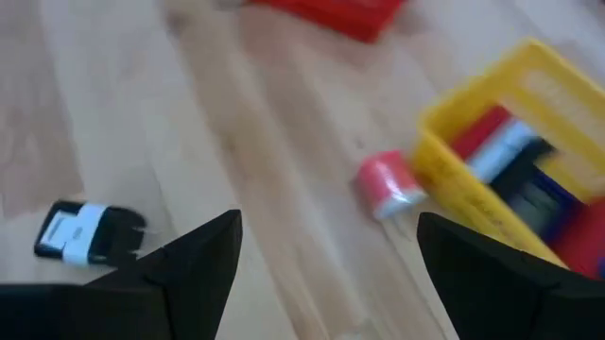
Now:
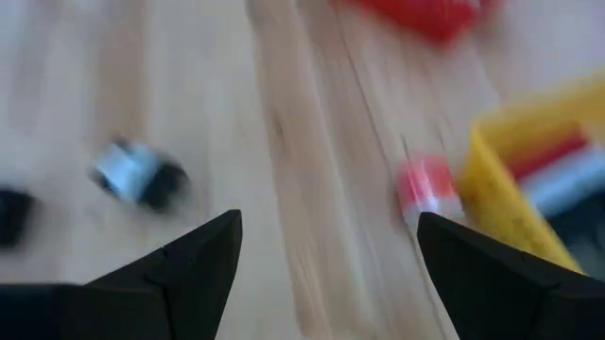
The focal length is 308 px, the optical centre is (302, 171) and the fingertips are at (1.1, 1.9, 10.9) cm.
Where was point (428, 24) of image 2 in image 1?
[356, 21]
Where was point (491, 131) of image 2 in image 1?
[434, 122]
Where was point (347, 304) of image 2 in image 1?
[340, 307]
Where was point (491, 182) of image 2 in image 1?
[442, 167]
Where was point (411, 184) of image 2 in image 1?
[374, 181]
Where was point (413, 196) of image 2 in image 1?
[379, 192]
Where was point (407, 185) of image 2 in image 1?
[371, 182]
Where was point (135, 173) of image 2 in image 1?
[84, 228]
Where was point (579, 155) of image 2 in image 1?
[506, 125]
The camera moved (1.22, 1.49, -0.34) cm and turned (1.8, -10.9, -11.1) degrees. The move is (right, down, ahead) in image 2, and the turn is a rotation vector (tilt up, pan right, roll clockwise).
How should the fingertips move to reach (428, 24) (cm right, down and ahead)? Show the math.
Same point in image 1: (356, 21)
Lens distortion: small
Without the rotation = (356, 21) rotated by (-1.8, 10.9, 11.1) degrees = (447, 43)
Shift in x = 447 − 428 = 19 px
Pixels from centre = 447 − 302 = 145 px
Depth = (focal length × move right − pixels from centre × move ahead) ÷ shift = (308 × 1.22 − 145 × (-0.34)) ÷ 19 = (375.76 − (-49.3)) ÷ 19 = 425.06 ÷ 19 = 22.4 cm
Right of the camera ≈ 9.3 cm
Down from the camera ≈ -10.9 cm
Offset = (right, down, depth) − fingertips = (9.3, -10.9, 22.4) − (1.1, 1.9, 10.9) = (8.2, -12.8, 11.5) cm
Would the fingertips close on that exact spot? no
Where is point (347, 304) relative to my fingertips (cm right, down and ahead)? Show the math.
Same point in image 1: (340, 307)
Lens distortion: small
Without the rotation = (340, 307) rotated by (-1.8, 10.9, 11.1) degrees = (372, 335)
Shift in y = 335 − 304 = 31 px
Pixels from centre = 335 − 171 = 164 px
Depth = (focal length × move down − pixels from centre × move ahead) ÷ shift = (308 × 1.49 − 164 × (-0.34)) ÷ 31 = (458.92 − (-55.76)) ÷ 31 = 514.68 ÷ 31 = 16.6 cm
Right of the camera = (x − centre x) × depth ÷ focal length = (347 − 302) × 16.6 ÷ 308 = 2.4 cm
Down from the camera = (y − centre y) × depth ÷ focal length = (304 − 171) × 16.6 ÷ 308 = 7.2 cm
Offset = (right, down, depth) − fingertips = (2.4, 7.2, 16.6) − (1.1, 1.9, 10.9) = (1.3, 5.3, 5.7) cm
Would the fingertips close on that exact spot? no
